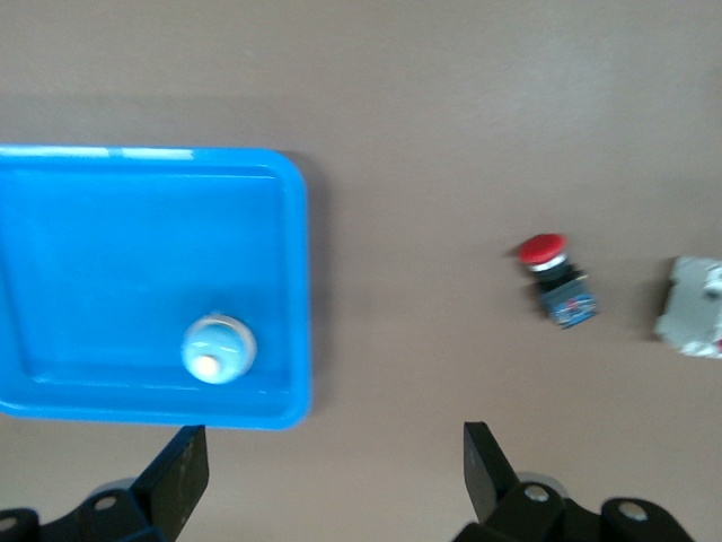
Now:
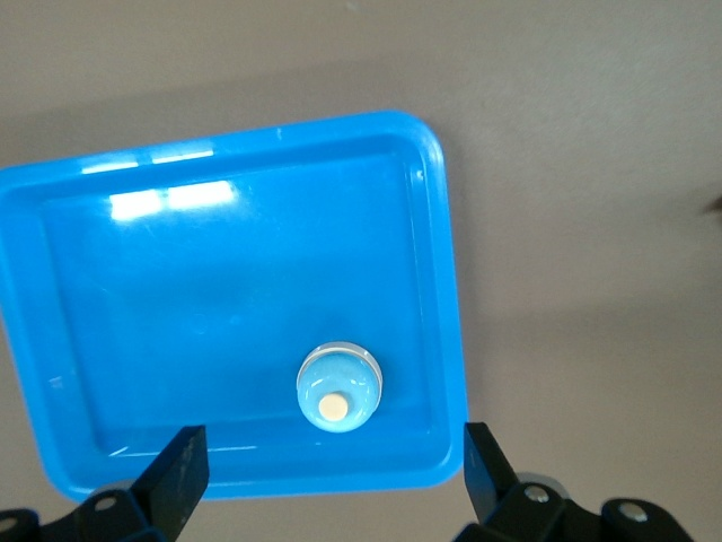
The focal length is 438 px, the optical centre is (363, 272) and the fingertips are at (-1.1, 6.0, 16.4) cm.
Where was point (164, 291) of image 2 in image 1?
[85, 259]
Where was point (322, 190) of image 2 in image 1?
[216, 199]
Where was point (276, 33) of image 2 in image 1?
[187, 64]
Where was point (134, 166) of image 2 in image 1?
[68, 156]
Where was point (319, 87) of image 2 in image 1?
[220, 115]
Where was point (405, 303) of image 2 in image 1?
[274, 291]
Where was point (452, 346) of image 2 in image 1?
[301, 330]
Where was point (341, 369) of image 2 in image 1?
[217, 338]
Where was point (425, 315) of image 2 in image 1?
[287, 303]
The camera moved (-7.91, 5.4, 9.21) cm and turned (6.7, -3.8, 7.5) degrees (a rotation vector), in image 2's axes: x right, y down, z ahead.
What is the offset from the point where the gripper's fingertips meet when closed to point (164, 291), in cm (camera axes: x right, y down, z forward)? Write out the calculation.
In image 1: (85, 259)
Lens distortion: small
Without the rotation = (85, 259) rotated by (-6.7, 3.8, -7.5) degrees = (126, 343)
Shift in y = 343 - 291 = 52 px
Pixels from centre = 343 - 272 = 71 px
Depth = (focal length × move down - pixels from centre × move ahead) / shift = (438 × 5.4 - 71 × 9.21) / 52 = (2365.2 - 653.91) / 52 = 1711.29 / 52 = 32.9 cm
Right of the camera ≈ -15.1 cm
Down from the camera ≈ 1.5 cm
From the fingertips = (right, down, depth) - fingertips = (-15.1, 1.5, 32.9) - (-1.1, 6.0, 16.4) = (-14.0, -4.5, 16.5) cm
If I closed now, would that point be between the fingertips? no
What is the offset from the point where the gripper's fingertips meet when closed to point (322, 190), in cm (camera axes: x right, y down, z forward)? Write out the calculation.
In image 1: (216, 199)
Lens distortion: small
Without the rotation = (216, 199) rotated by (-6.7, 3.8, -7.5) degrees = (244, 269)
Shift in y = 269 - 190 = 79 px
Pixels from centre = 269 - 272 = -3 px
Depth = (focal length × move down - pixels from centre × move ahead) / shift = (438 × 5.4 - (-3) × 9.21) / 79 = (2365.2 - (-27.63)) / 79 = 2392.83 / 79 = 30.3 cm
Right of the camera = (x - centre x) × depth / focal length = (322 - 363) × 30.3 / 438 = -2.8 cm
Down from the camera = (y - centre y) × depth / focal length = (190 - 272) × 30.3 / 438 = -5.7 cm
From the fingertips = (right, down, depth) - fingertips = (-2.8, -5.7, 30.3) - (-1.1, 6.0, 16.4) = (-1.7, -11.7, 13.9) cm
If I closed now, would that point be between the fingertips? no
